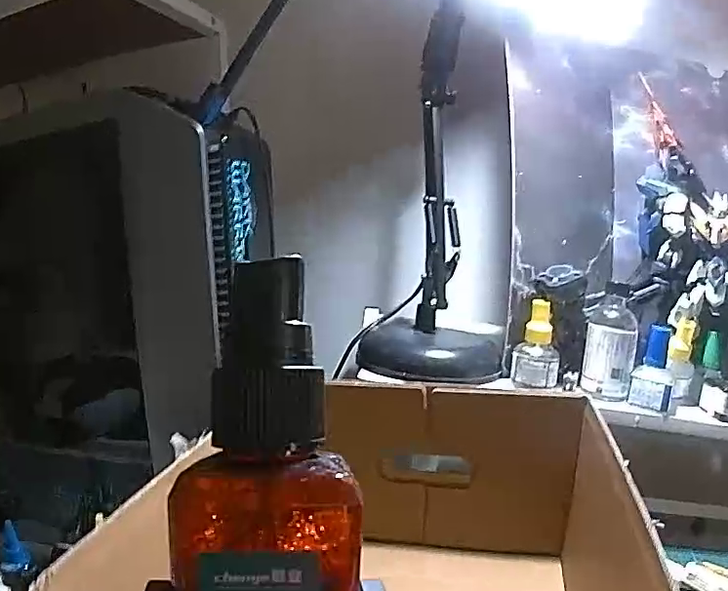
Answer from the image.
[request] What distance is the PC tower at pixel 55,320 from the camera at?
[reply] 51.4 centimetres
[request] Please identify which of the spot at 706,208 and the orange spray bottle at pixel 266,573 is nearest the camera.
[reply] the orange spray bottle at pixel 266,573
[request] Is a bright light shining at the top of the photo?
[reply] Yes, a bright light is shining at the top of the photo.
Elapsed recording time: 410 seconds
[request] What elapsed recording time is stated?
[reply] 410 seconds
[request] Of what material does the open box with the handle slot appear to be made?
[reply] Brown cardboard
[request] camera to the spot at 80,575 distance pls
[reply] 22.9 centimetres
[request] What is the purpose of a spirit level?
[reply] A spirit level is used to check whether a surface is horizontal or vertical.
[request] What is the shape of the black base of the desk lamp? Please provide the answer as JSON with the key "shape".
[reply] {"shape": "round"}
